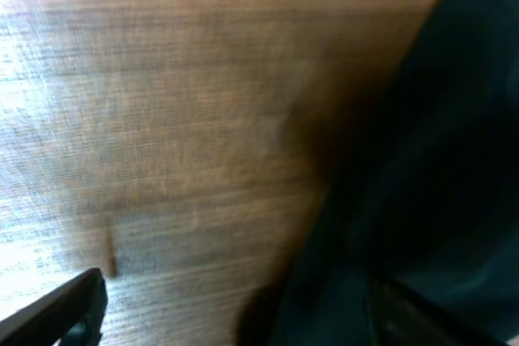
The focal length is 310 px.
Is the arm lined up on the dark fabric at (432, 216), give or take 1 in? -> no
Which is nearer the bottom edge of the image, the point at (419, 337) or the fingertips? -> the point at (419, 337)
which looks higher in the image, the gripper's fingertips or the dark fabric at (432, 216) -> the dark fabric at (432, 216)
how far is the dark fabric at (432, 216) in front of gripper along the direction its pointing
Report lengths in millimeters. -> 37
